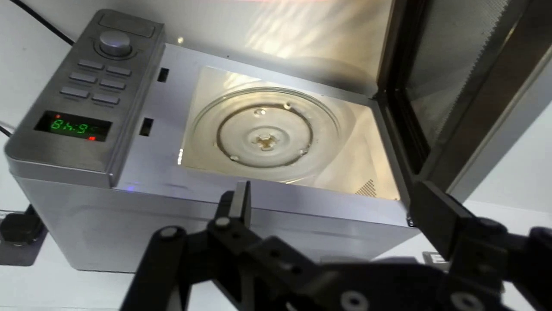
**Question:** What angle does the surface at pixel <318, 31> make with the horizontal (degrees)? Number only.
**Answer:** 0

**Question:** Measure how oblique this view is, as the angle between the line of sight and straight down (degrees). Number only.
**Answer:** 52

